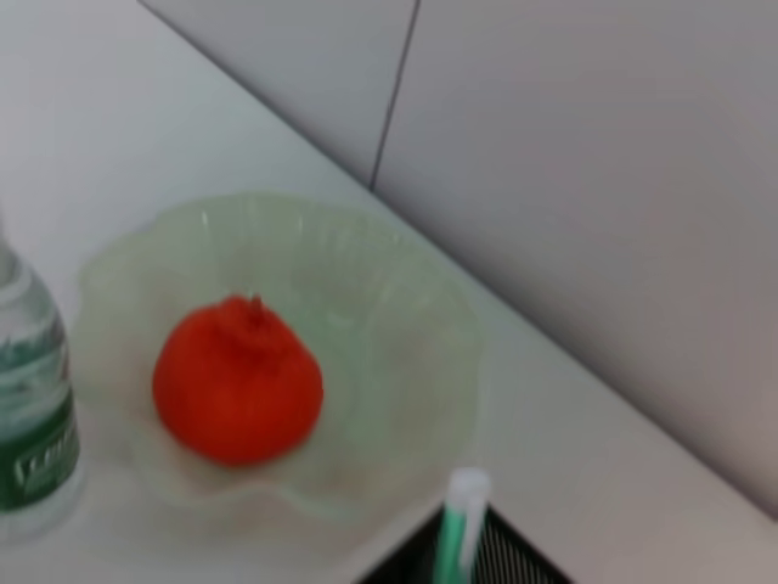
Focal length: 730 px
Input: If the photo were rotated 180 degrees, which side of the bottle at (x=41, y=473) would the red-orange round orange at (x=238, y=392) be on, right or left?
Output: left
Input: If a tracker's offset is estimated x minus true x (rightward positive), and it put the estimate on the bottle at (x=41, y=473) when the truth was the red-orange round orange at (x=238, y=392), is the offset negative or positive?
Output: negative
